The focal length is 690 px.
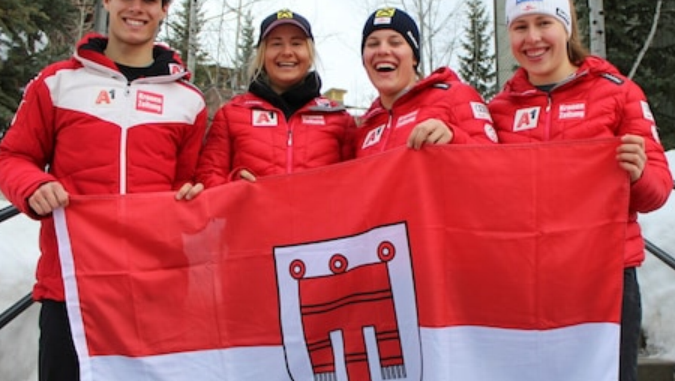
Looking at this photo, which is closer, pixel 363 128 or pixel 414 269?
pixel 414 269

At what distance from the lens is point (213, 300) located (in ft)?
9.42

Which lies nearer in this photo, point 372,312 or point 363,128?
point 372,312

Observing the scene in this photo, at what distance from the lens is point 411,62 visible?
304 cm

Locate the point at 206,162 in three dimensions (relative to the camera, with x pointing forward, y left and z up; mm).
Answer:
(3117, 581, 123)

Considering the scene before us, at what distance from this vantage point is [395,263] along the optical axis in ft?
8.67

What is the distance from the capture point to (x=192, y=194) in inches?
114

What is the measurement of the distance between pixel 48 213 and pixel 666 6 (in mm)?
11657

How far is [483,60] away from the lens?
28030 mm

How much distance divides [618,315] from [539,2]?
1.29 metres

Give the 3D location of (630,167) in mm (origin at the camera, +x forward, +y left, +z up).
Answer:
(2450, -1076, 86)

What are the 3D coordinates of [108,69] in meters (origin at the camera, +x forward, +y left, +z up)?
(2.83, 0.91, 0.48)

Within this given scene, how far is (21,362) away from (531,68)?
131 inches

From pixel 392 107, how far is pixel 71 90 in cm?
130

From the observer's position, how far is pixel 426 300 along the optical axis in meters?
2.55

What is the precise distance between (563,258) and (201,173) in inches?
62.4

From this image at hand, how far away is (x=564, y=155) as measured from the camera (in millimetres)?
2551

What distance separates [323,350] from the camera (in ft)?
8.93

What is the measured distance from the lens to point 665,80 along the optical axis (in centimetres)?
1076

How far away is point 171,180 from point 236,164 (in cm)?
31
